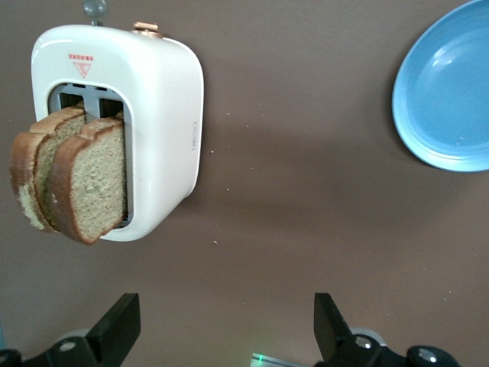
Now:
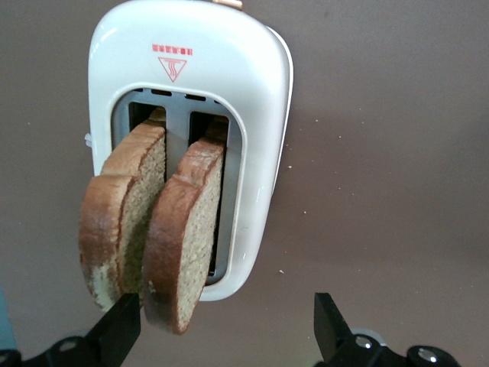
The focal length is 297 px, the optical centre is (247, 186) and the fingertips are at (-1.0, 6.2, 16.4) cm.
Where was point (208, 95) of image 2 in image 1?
[106, 86]
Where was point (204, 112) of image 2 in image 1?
[108, 98]
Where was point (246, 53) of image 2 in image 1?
[126, 58]
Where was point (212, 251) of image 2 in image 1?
[124, 200]
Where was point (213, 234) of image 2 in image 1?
[121, 185]
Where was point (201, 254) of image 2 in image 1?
[104, 193]
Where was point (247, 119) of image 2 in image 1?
[132, 101]
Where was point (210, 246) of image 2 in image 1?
[119, 194]
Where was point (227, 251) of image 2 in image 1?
[132, 199]
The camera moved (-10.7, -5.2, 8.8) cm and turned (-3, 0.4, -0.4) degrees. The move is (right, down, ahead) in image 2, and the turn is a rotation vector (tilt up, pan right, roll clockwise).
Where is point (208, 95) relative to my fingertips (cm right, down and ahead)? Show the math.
Match in image 1: (106, 86)
Lens distortion: small
Without the rotation = (106, 86) rotated by (3, -0.4, 0.4) degrees = (101, 67)
Shift in x = 101 - 208 = -107 px
Pixels from centre = 101 - 247 = -146 px
Depth = (focal length * move right - pixels from centre * move ahead) / shift = (297 * (-10.7) - (-146) * 8.8) / (-107) = (-3177.9 - (-1284.8)) / (-107) = -1893.1 / (-107) = 17.7 cm
Right of the camera = (x - centre x) * depth / focal length = (208 - 247) * 17.7 / 297 = -2.3 cm
Down from the camera = (y - centre y) * depth / focal length = (95 - 186) * 17.7 / 297 = -5.4 cm
From the fingertips = (right, down, depth) - fingertips = (-2.3, -5.4, 17.7) - (-1.0, 6.2, 16.4) = (-1.3, -11.6, 1.3) cm
Is that point where the fingertips would close? no
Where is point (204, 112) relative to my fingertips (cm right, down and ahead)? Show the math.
Match in image 1: (108, 98)
Lens distortion: small
Without the rotation = (108, 98) rotated by (3, -0.4, 0.4) degrees = (104, 79)
Shift in x = 104 - 204 = -100 px
Pixels from centre = 104 - 247 = -143 px
Depth = (focal length * move right - pixels from centre * move ahead) / shift = (297 * (-10.7) - (-143) * 8.8) / (-100) = (-3177.9 - (-1258.4)) / (-100) = -1919.5 / (-100) = 19.2 cm
Right of the camera = (x - centre x) * depth / focal length = (204 - 247) * 19.2 / 297 = -2.8 cm
Down from the camera = (y - centre y) * depth / focal length = (112 - 186) * 19.2 / 297 = -4.8 cm
From the fingertips = (right, down, depth) - fingertips = (-2.8, -4.8, 19.2) - (-1.0, 6.2, 16.4) = (-1.8, -11.0, 2.8) cm
Is that point where the fingertips would close? no
